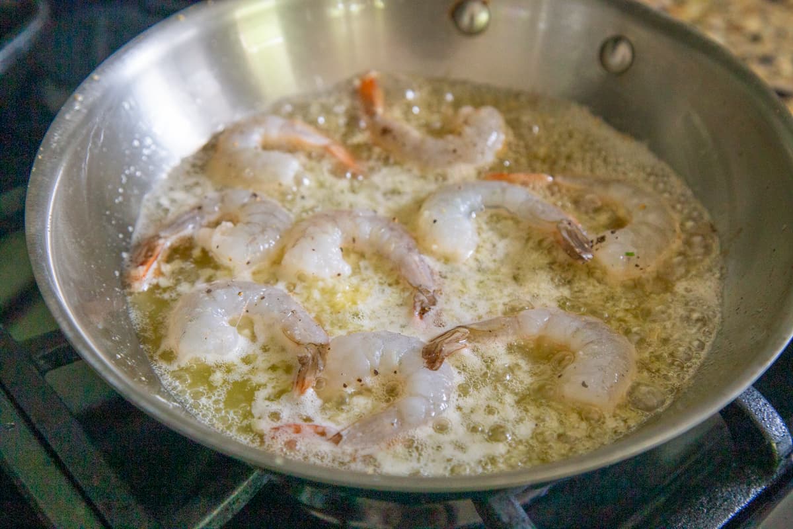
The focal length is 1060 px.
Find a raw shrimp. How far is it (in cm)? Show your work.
Position in the image: (563, 329)
Edge pixels: (431, 340), (634, 367)
Size in the image = √((634 - 431)² + (367 - 340)²) = 205 px
Real size ≈ 7.0 cm
Depth = focal length × real size / size in the image = 1060 × 7.0 / 205 = 36.2 cm
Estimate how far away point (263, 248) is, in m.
0.40
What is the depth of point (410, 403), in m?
0.34
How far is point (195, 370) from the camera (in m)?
0.37
